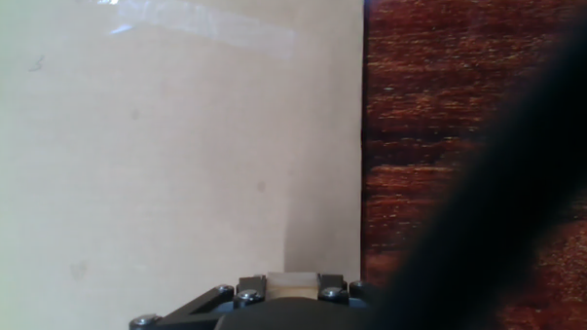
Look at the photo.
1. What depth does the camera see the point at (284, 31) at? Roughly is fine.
Approximately 0.28 m.
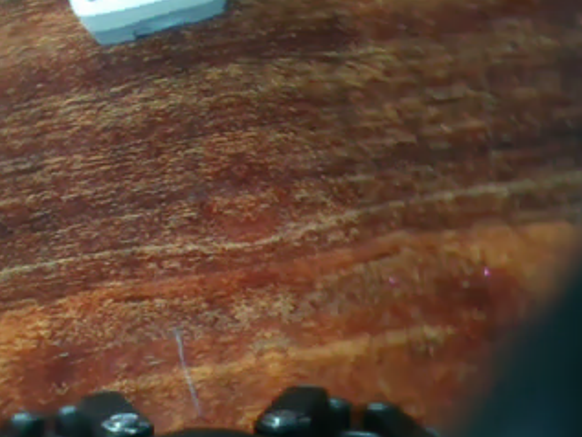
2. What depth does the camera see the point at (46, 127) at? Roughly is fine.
Approximately 0.42 m.
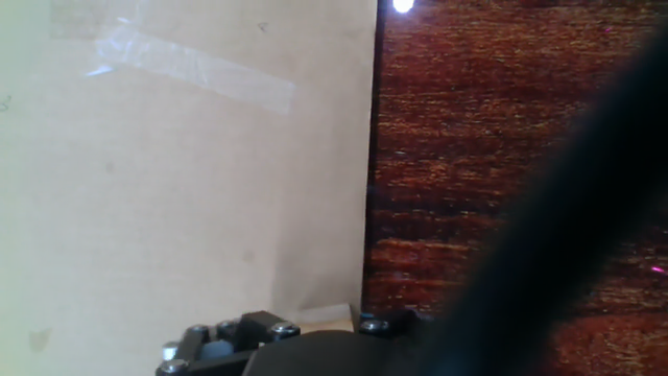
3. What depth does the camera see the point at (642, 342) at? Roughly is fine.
Approximately 0.27 m.
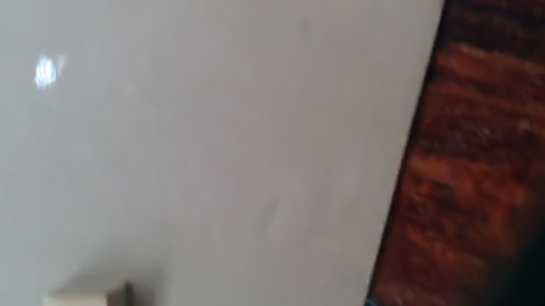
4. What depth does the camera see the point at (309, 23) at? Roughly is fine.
Approximately 0.33 m.
